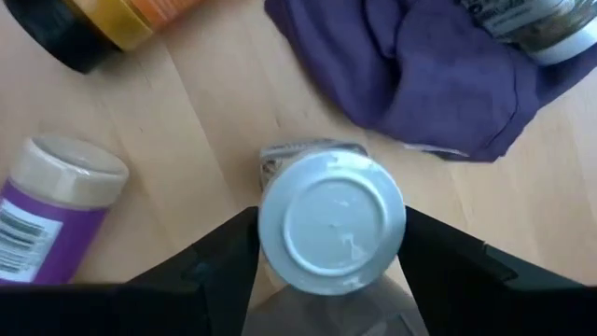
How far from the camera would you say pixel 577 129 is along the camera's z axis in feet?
0.698

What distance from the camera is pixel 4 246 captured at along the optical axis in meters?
0.137

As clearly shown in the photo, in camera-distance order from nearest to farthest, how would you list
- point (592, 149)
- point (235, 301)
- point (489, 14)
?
point (235, 301), point (489, 14), point (592, 149)

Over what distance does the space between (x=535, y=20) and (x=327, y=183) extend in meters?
0.163

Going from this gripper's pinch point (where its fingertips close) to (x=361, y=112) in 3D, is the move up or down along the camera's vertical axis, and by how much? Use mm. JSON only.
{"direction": "up", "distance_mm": 50}

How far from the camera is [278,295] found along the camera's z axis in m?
0.197

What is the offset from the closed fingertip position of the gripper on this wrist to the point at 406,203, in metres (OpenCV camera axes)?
(0.063, 0.006, 0.096)

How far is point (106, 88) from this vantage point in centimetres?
17.5

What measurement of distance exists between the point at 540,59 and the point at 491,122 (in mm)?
46

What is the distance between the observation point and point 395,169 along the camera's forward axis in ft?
0.659

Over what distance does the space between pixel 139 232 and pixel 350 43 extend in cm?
17.1

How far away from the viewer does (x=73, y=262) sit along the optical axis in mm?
155

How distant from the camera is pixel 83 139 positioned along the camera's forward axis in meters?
0.177

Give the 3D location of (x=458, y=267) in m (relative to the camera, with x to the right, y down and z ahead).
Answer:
(0.035, 0.022, 0.066)

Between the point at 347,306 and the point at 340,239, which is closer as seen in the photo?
the point at 340,239

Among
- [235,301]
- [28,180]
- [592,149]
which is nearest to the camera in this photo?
[235,301]

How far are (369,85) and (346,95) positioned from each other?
0.59 inches

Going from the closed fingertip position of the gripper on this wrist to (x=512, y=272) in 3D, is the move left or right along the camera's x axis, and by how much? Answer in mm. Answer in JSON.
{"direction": "right", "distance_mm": 31}

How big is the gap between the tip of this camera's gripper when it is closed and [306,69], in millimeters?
110

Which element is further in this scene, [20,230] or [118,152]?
[118,152]

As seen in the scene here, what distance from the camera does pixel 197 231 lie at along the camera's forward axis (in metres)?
0.192

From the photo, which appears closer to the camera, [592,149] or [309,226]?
[309,226]

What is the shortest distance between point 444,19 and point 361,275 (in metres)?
0.160

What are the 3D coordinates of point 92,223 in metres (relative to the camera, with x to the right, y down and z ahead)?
(-0.106, 0.029, 0.154)

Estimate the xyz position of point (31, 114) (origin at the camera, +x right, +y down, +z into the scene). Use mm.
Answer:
(-154, -31, 172)

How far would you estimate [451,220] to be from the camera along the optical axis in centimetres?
21.1

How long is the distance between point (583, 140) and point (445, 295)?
0.227 meters
